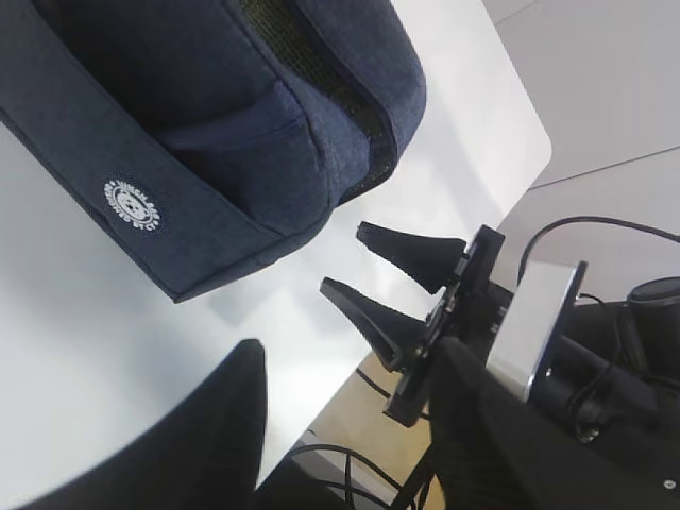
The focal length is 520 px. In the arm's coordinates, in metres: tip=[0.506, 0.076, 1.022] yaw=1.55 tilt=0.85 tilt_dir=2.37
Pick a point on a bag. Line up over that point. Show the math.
Bag: at (213, 138)
Going straight down, the gripper lands at: (80, 364)
Error right in the image ≈ 0.011 m
Error up in the image ≈ 0.101 m
Image right, in the arm's axes = (cos(yaw), sin(yaw)) = (cos(1.55), sin(1.55)) = (0.021, 1.000)
Image up, in the arm's axes = (-sin(yaw), cos(yaw)) = (-1.000, 0.021)
Move = error right × image right + error up × image up = 0.011 × (0.021, 1.000) + 0.101 × (-1.000, 0.021) = (-0.101, 0.013) m
Target = tip + move = (0.506, 0.076) + (-0.101, 0.013) = (0.405, 0.089) m
Length of the move = √((-0.101)² + 0.013²) = 0.102 m
Lined up before the move (within 0.02 m)? 0.102 ≥ 0.02, so no
